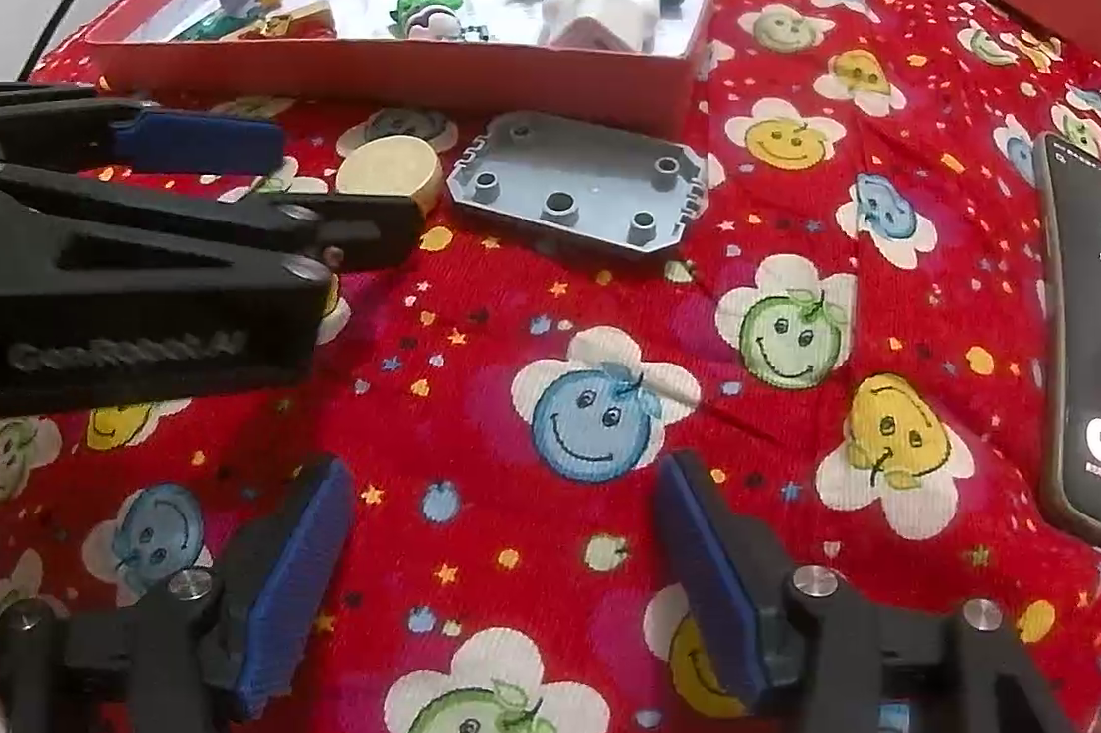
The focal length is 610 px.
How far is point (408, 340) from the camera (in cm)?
14.9
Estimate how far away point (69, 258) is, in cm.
6.7
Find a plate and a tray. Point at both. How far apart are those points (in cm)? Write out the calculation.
Plate: at (576, 195), depth ≈ 16.6 cm
Tray: at (407, 75), depth ≈ 18.9 cm
Difference across the image ≈ 6.8 cm
Depth difference = 18.9 - 16.6 = 2.3 cm
Distance = √(difference across the image² + depth difference²) = √(6.8² + 2.3²) = 7.2 cm
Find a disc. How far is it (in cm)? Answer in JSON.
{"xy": [390, 170], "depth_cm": 17.0}
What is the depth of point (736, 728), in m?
0.089
